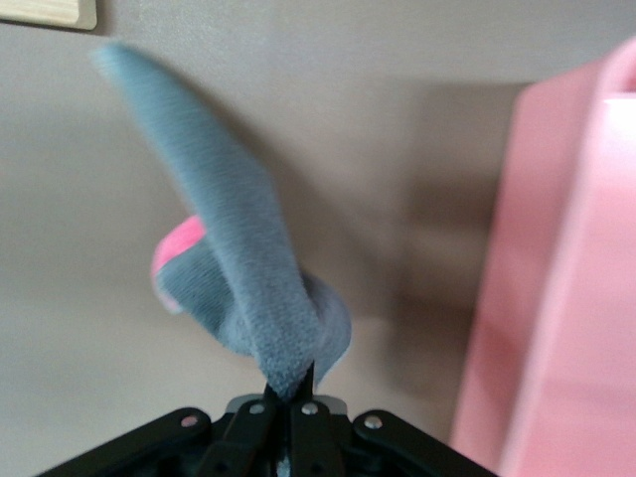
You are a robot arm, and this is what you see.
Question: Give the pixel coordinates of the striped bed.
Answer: No striped bed in this image.

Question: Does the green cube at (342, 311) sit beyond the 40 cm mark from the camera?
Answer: Green cube not found.

